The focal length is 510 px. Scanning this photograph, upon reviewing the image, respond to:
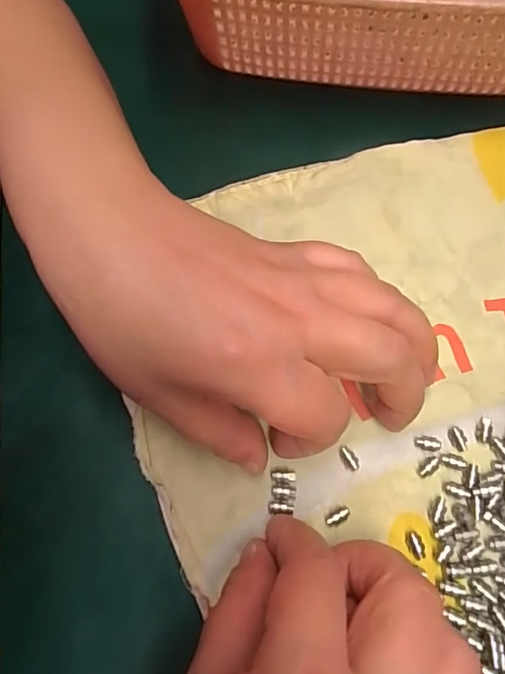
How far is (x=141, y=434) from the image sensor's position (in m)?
0.224

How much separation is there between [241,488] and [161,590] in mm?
48

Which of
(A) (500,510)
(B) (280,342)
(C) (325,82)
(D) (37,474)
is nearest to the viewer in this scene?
(B) (280,342)

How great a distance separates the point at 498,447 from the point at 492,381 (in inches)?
1.09

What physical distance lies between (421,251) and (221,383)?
0.451 ft

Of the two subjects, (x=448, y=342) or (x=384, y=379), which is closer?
(x=384, y=379)

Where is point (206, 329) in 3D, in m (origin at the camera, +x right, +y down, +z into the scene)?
(-0.014, -0.003, 0.160)

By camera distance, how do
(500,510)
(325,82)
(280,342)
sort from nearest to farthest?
(280,342), (500,510), (325,82)

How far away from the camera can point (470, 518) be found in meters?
0.202

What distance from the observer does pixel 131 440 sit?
0.737ft

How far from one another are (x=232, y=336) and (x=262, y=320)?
0.037ft

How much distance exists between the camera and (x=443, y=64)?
23.9 centimetres

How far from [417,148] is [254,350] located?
15.7 cm

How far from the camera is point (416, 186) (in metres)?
0.249

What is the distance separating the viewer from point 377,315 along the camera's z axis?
175 mm

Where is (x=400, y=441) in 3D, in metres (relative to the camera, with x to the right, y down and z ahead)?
(0.064, 0.044, 0.217)

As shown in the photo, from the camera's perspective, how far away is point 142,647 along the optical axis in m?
0.205

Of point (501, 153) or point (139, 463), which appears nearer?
point (139, 463)

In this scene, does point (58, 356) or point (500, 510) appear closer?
point (500, 510)

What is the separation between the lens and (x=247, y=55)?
0.843 feet

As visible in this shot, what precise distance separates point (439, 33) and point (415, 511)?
0.699 feet

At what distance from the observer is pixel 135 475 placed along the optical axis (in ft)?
0.732

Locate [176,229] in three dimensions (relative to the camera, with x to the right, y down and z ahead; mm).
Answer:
(-26, -38, 175)
